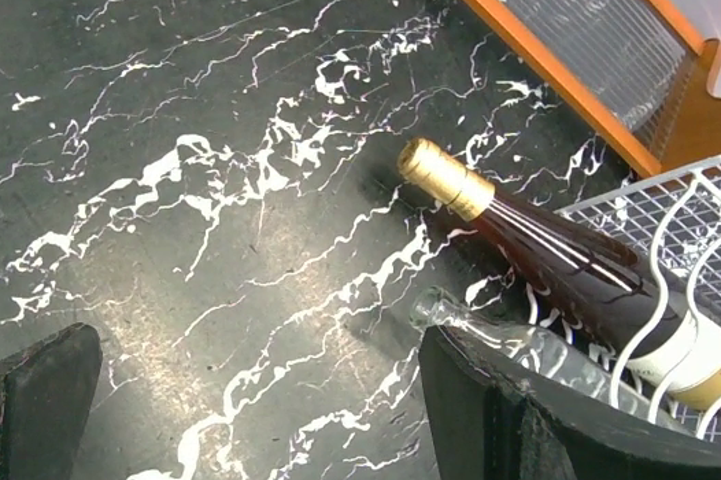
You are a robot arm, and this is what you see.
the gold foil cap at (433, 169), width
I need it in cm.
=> ~2.8 centimeters.
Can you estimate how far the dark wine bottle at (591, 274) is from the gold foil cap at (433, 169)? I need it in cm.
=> ~13.4 centimeters.
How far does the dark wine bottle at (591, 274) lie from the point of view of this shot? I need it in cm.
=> ~40.5 centimeters.
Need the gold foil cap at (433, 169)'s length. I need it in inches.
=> ~2.6 inches.
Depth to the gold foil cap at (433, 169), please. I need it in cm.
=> ~38.5 centimeters.
